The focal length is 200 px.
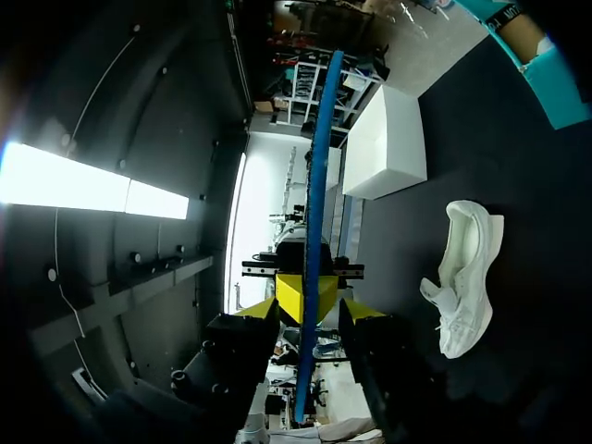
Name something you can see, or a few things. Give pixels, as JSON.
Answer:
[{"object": "insole", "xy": [319, 185]}]

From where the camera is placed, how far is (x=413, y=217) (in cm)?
51.7

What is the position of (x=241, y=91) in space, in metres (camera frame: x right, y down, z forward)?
(-1.613, -3.231, 3.564)

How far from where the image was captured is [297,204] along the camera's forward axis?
434.3 centimetres

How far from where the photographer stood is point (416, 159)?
454 mm

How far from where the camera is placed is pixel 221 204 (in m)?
4.615

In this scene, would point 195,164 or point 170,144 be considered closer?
point 170,144

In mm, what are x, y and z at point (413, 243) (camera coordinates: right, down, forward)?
(299, 46, 503)

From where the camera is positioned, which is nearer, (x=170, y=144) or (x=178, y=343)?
(x=170, y=144)

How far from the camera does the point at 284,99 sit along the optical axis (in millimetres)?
3452

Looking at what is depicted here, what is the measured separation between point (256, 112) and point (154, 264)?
4.545 meters

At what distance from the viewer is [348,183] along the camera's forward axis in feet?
2.450

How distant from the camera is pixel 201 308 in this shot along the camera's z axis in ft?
14.811

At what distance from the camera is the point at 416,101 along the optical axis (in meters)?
0.472

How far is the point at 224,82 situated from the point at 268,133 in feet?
6.463

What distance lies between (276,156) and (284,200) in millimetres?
1463

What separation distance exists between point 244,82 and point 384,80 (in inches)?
119.72

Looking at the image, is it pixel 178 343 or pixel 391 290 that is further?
pixel 178 343
